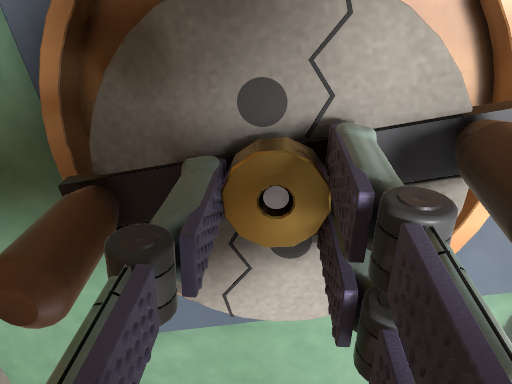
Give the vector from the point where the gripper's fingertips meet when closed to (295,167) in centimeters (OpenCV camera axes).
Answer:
(0.6, -1.3, -0.1)

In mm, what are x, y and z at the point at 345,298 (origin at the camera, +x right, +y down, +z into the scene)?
(21, 25, 106)

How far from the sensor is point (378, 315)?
3.81 inches

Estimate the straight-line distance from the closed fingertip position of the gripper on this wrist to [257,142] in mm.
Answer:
22

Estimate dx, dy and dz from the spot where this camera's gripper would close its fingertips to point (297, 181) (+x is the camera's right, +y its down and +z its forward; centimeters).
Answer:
(0.7, -0.9, 0.1)

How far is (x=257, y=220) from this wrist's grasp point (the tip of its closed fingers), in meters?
0.009

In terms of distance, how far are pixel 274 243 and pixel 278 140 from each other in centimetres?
3.3

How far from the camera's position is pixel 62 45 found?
18.2cm

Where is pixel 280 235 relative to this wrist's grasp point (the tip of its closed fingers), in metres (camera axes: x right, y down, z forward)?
(0.003, 0.008, 0.009)

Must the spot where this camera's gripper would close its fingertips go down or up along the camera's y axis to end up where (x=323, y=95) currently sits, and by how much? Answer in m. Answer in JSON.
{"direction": "up", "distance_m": 0.036}

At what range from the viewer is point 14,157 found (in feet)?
0.87

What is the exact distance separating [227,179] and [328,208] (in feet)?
0.10

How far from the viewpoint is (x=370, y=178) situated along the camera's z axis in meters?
0.10

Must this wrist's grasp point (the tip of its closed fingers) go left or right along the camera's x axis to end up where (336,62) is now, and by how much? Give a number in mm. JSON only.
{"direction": "right", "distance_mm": 19}

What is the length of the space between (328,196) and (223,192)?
0.03 meters

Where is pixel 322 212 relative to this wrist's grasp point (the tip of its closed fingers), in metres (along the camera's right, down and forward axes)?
(0.015, 0.000, 0.005)

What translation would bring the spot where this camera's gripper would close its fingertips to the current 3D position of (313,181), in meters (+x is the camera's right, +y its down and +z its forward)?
(0.012, -0.009, 0.001)

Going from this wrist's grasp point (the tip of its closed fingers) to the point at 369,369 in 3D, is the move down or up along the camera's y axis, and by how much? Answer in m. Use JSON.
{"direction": "down", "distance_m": 0.035}

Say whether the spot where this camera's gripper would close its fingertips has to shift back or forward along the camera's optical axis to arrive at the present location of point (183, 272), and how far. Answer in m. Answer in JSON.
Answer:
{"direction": "back", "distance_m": 0.025}

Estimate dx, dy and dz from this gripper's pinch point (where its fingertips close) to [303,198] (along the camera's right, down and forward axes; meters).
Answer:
(0.009, -0.004, 0.003)
